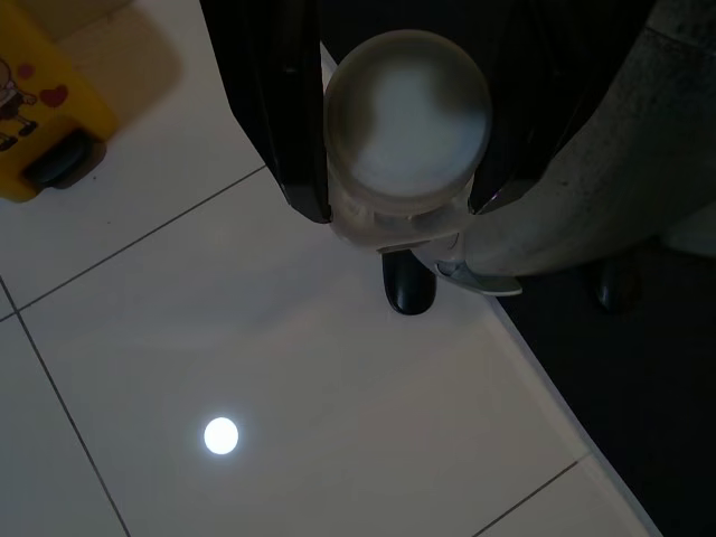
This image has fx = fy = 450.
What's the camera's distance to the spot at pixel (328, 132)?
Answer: Somewhere near 9.6 cm.
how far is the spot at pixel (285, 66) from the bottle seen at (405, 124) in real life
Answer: 3.5 cm
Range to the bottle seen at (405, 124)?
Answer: The depth is 9.5 cm.
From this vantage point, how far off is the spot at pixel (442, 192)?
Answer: Close to 10.2 cm.
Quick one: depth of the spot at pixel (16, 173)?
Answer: About 55.4 cm.
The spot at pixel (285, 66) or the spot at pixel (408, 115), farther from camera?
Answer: My answer is the spot at pixel (408, 115).
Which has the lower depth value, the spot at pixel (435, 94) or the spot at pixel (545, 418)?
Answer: Going with the spot at pixel (435, 94).
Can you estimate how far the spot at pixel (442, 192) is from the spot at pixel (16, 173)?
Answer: Around 64.9 cm.
